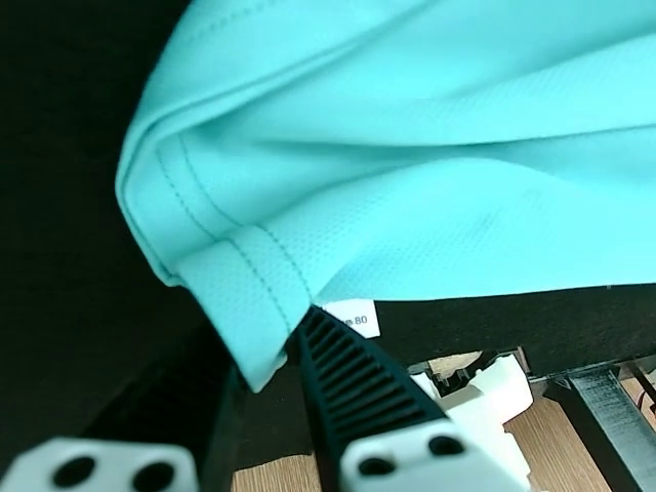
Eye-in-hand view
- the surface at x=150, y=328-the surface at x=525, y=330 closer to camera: the surface at x=150, y=328
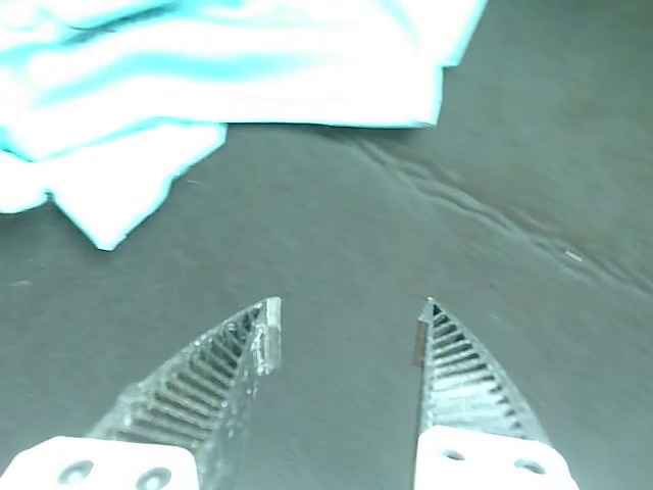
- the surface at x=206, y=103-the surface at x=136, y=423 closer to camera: the surface at x=136, y=423
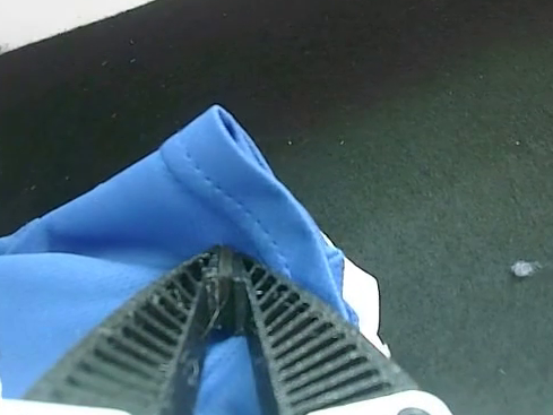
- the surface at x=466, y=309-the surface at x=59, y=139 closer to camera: the surface at x=466, y=309
